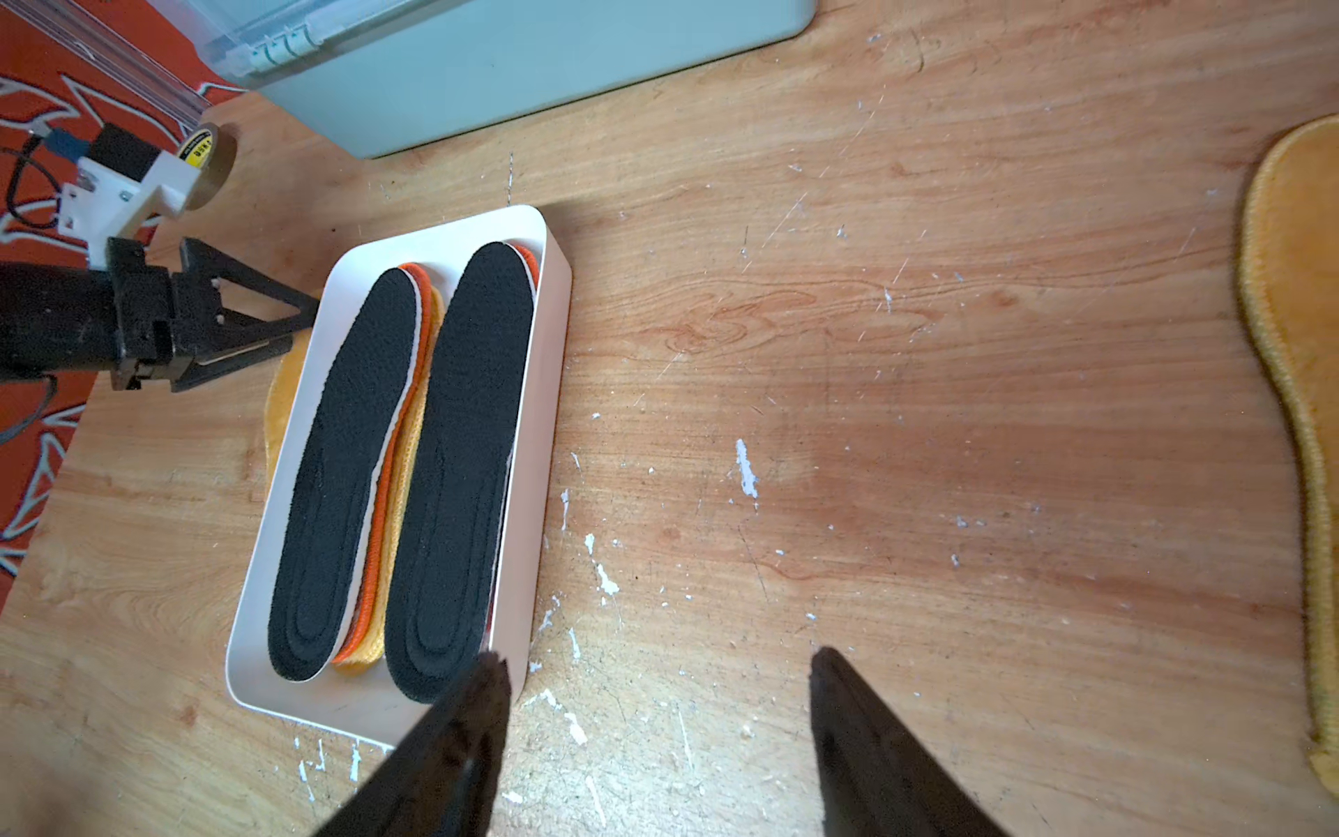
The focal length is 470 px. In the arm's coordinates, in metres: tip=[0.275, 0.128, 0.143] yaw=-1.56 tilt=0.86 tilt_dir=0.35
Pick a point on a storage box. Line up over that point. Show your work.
Storage box: at (360, 704)
Where the gripper would land: (763, 626)
Error right in the image ≈ -0.215 m
Error up in the image ≈ -0.043 m
Image right, in the arm's axes = (cos(yaw), sin(yaw)) = (cos(-1.56), sin(-1.56)) = (0.011, -1.000)
Image up, in the arm's axes = (-sin(yaw), cos(yaw)) = (1.000, 0.011)
Move = error right * image right + error up * image up = -0.215 * (0.011, -1.000) + (-0.043) * (1.000, 0.011) = (-0.045, 0.215) m
Target = tip + move = (0.275, 0.128) + (-0.045, 0.215) = (0.230, 0.343) m
Length of the move = sqrt((-0.045)^2 + 0.215^2) = 0.220 m
Already lined up (within 0.02 m)? 0.220 >= 0.02, so no
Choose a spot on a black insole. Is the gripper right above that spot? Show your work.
Black insole: at (457, 489)
Where the gripper would land: (763, 626)
Error right in the image ≈ -0.159 m
Error up in the image ≈ 0.062 m
Image right, in the arm's axes = (cos(yaw), sin(yaw)) = (cos(-1.56), sin(-1.56)) = (0.011, -1.000)
Image up, in the arm's axes = (-sin(yaw), cos(yaw)) = (1.000, 0.011)
Move = error right * image right + error up * image up = -0.159 * (0.011, -1.000) + 0.062 * (1.000, 0.011) = (0.060, 0.160) m
Target = tip + move = (0.275, 0.128) + (0.060, 0.160) = (0.335, 0.288) m
Length of the move = sqrt(0.060^2 + 0.160^2) = 0.171 m
Lined up (within 0.02 m)? 0.171 >= 0.02, so no
